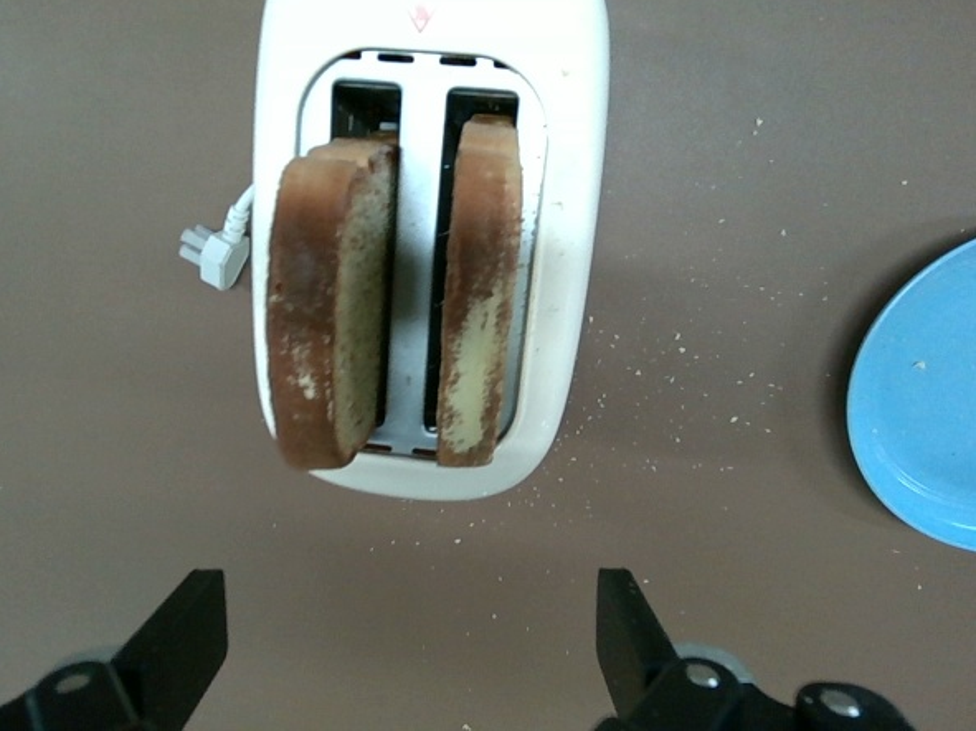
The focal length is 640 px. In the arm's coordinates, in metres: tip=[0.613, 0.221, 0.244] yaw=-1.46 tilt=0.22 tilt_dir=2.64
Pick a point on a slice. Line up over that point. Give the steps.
Slice: pixel (486, 203)
Going straight down, the gripper lands at: (486, 336)
Error right in the picture ≈ 0.018 m
Error up in the picture ≈ 0.095 m
Picture right, in the arm's axes = (cos(yaw), sin(yaw)) = (cos(-1.46), sin(-1.46)) = (0.111, -0.994)
Picture up, in the arm's axes = (-sin(yaw), cos(yaw)) = (0.994, 0.111)
Move = error right × picture right + error up × picture up = 0.018 × (0.111, -0.994) + 0.095 × (0.994, 0.111) = (0.096, -0.007) m
New position = tip + move = (0.613, 0.221) + (0.096, -0.007) = (0.709, 0.214) m
Length of the move = √(0.096² + (-0.007)²) = 0.096 m
Lined up already (within 0.02 m)? 0.096 ≥ 0.02, so no
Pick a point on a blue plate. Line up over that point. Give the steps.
Blue plate: pixel (912, 393)
Going straight down, the gripper lands at: (486, 336)
Error right in the picture ≈ 0.255 m
Error up in the picture ≈ -0.029 m
Picture right, in the arm's axes = (cos(yaw), sin(yaw)) = (cos(-1.46), sin(-1.46)) = (0.111, -0.994)
Picture up, in the arm's axes = (-sin(yaw), cos(yaw)) = (0.994, 0.111)
Move = error right × picture right + error up × picture up = 0.255 × (0.111, -0.994) + (-0.029) × (0.994, 0.111) = (-0.001, -0.257) m
New position = tip + move = (0.613, 0.221) + (-0.001, -0.257) = (0.612, -0.036) m
Length of the move = √((-0.001)² + (-0.257)²) = 0.257 m
Lined up already (within 0.02 m)? 0.257 ≥ 0.02, so no
